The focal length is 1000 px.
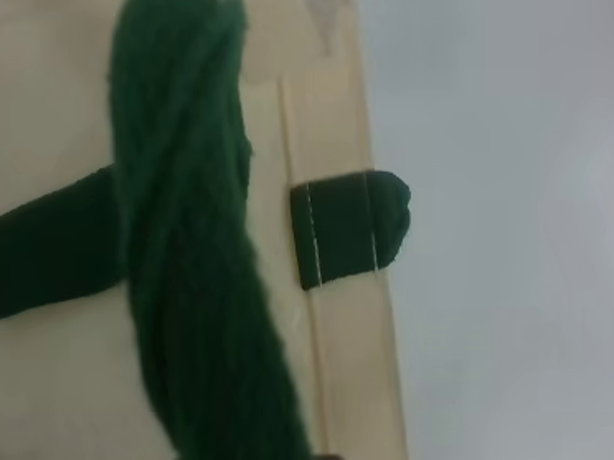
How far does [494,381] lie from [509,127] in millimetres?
110

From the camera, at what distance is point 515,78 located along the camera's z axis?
443 mm

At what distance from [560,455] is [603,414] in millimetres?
25

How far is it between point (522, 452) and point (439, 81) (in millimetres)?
156

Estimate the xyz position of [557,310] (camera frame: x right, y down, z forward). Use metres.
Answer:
(0.101, 0.033, 0.414)

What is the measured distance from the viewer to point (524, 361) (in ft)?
1.33

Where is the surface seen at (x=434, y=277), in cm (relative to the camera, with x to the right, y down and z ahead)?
(5.1, 1.9, 40.4)

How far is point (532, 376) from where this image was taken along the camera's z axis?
404 millimetres

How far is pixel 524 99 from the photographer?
44.1 cm

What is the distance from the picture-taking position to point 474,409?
39.4cm

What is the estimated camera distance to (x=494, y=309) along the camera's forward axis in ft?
1.34

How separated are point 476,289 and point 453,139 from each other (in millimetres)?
65

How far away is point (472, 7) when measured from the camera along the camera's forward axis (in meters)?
0.45

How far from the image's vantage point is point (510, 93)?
441mm

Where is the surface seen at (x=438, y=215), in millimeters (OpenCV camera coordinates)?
(53, -6, 413)

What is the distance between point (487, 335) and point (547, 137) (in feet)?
0.30

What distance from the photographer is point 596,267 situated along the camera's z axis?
1.389 ft
